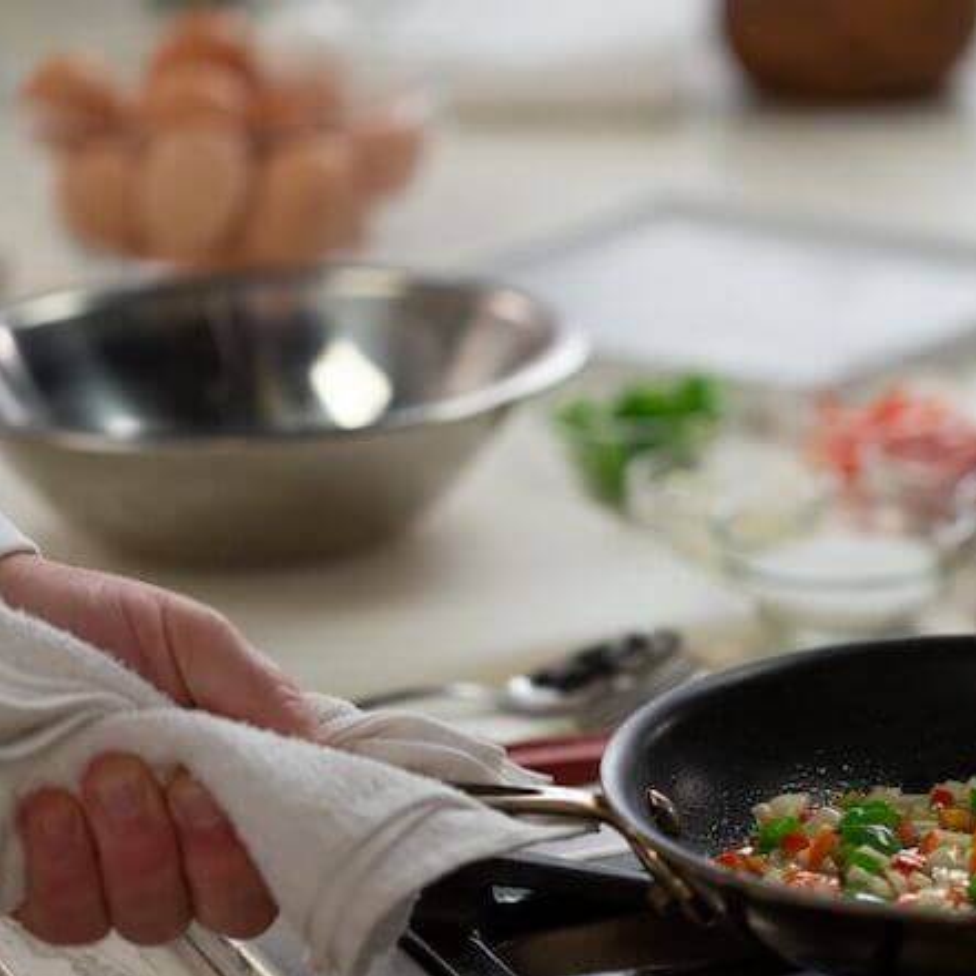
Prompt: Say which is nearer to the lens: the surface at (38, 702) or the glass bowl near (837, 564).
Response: surface at (38, 702)

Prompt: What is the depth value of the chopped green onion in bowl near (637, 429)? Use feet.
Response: 5

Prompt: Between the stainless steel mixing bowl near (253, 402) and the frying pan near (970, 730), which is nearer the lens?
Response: frying pan

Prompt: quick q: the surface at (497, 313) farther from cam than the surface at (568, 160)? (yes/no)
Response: no

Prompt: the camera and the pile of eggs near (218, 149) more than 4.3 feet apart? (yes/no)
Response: yes

